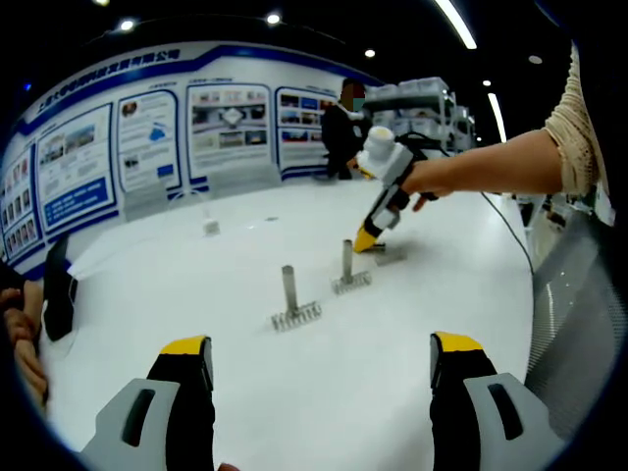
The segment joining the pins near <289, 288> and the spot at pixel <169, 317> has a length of 0.16 metres.
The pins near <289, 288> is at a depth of 0.20 metres.
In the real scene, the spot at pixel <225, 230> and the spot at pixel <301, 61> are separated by 2.63 metres, point to point.
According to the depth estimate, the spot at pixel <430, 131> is 1.87 metres from the camera.
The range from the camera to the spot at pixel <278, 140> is 2.13 metres.
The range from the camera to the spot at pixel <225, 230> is 0.49 metres.
